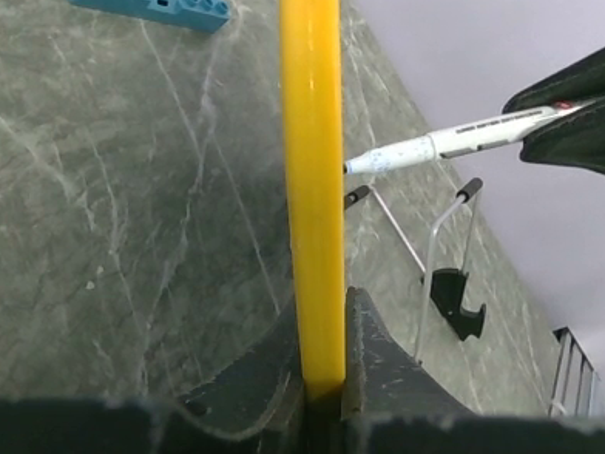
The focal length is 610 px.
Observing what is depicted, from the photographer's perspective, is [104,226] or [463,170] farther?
[463,170]

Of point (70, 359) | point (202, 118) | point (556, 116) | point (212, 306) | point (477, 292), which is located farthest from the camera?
point (477, 292)

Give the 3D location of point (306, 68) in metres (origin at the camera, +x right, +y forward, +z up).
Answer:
(0.000, 0.062, 0.016)

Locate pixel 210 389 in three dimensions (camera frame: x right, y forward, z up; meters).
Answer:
(-0.012, 0.083, -0.022)

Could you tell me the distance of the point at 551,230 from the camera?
29.74 inches

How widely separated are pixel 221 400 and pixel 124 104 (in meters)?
0.326

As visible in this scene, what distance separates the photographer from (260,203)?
0.430 meters

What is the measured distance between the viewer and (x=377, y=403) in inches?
3.02

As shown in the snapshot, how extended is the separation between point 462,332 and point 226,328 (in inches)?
11.01

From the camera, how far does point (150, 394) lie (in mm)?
302

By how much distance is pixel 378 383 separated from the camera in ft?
0.278

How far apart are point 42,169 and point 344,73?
38.1 cm

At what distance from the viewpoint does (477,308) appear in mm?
620

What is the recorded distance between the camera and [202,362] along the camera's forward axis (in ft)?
1.096

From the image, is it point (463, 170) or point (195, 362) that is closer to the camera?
point (195, 362)

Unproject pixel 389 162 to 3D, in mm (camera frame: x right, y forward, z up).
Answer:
(28, 194, 21)

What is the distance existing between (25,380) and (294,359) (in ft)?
0.682

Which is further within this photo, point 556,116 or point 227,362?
point 227,362

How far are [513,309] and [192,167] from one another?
45.4 centimetres

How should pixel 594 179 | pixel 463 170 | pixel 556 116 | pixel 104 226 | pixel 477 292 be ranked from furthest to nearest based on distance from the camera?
pixel 463 170 > pixel 594 179 > pixel 477 292 > pixel 104 226 > pixel 556 116

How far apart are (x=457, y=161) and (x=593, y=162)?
0.572 meters

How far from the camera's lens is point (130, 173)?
0.355 meters

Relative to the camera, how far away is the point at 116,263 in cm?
32.2
